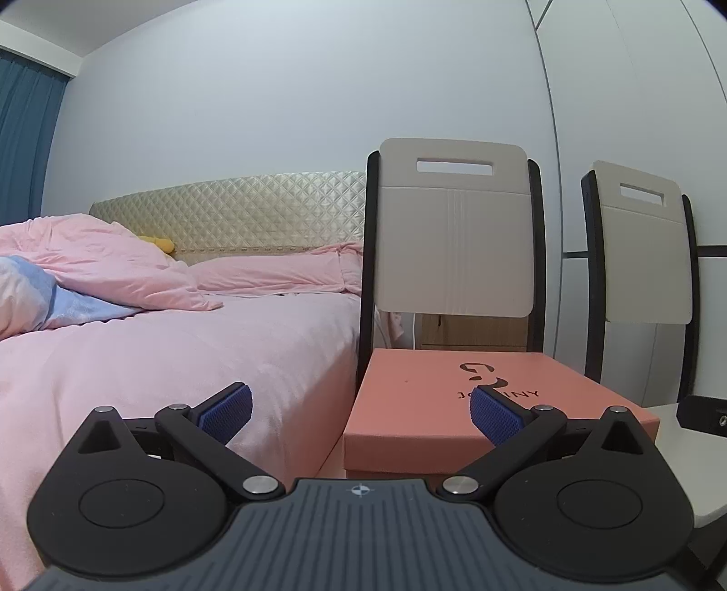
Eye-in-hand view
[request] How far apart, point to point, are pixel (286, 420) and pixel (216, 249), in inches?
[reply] I get 52.3 inches.
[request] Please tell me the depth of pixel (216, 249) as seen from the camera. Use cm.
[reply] The depth is 141.8 centimeters.
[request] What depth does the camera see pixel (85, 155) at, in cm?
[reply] Somewhere near 163.8 centimeters.
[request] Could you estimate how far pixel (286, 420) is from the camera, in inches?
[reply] Its depth is about 10.7 inches.
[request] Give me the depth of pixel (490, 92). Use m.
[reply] Somewhere near 1.328 meters.
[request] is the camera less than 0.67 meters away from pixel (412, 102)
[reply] no
